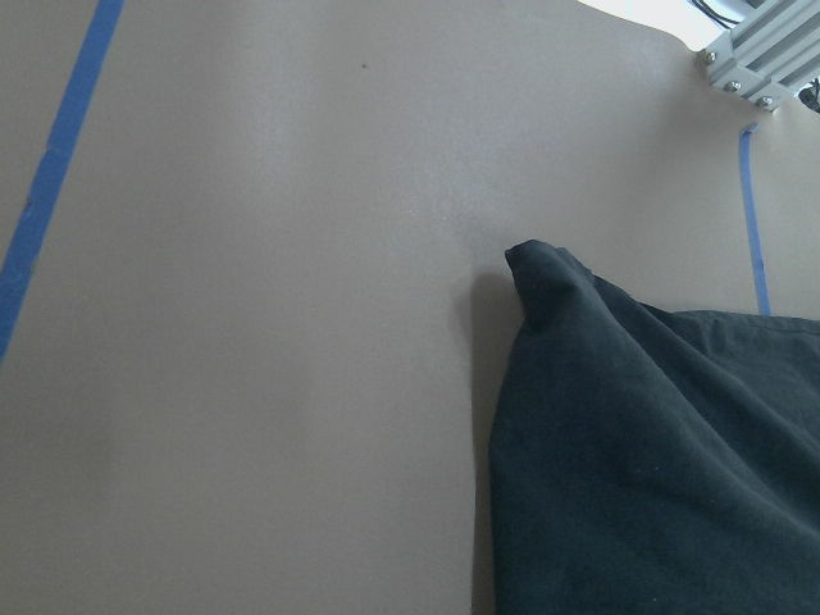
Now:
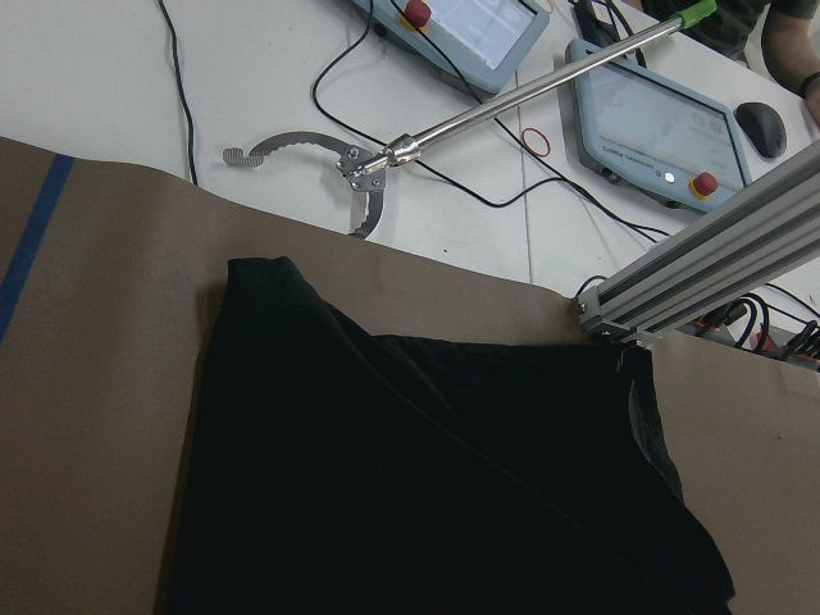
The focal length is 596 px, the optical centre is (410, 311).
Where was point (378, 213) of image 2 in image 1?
out of view
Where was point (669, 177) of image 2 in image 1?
out of view
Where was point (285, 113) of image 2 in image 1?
out of view
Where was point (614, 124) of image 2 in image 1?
out of view
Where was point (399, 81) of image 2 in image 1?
out of view
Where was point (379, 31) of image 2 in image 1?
out of view
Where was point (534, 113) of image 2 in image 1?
out of view
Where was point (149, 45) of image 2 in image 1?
out of view
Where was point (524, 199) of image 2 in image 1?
out of view
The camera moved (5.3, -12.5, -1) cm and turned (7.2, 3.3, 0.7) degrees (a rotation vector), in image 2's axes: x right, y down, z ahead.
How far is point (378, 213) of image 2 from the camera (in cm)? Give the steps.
In image 1: out of view, so can't triangulate
Depth ≈ 54.3 cm
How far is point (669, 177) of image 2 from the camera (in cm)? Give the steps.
In image 1: out of view, so can't triangulate
Depth ≈ 75.6 cm
